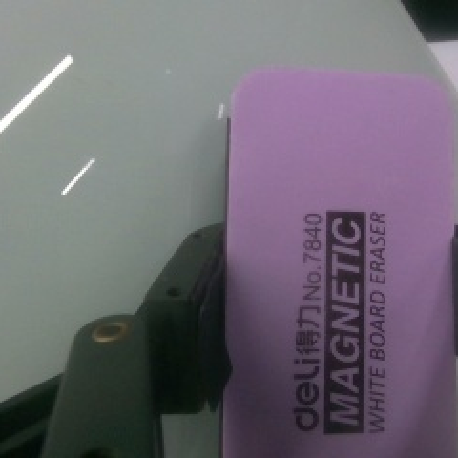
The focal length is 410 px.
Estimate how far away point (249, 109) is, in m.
0.084
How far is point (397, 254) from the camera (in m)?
0.083
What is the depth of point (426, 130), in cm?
8.7
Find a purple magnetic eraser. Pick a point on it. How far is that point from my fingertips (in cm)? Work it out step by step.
Where the fingertips would meet: at (331, 252), depth: about 11.2 cm
Purple magnetic eraser: at (340, 210), depth: about 8.3 cm
Ahead = object depth - fingertip depth = 8.3 - 11.2 = -2.9 cm
Right of the fingertips: about -0.1 cm
Down from the fingertips: about -1.0 cm
Total distance = sqrt(ahead^2 + right^2 + down^2) = sqrt((-2.9)^2 + (-0.1)^2 + (-1.0)^2) = 3.1 cm
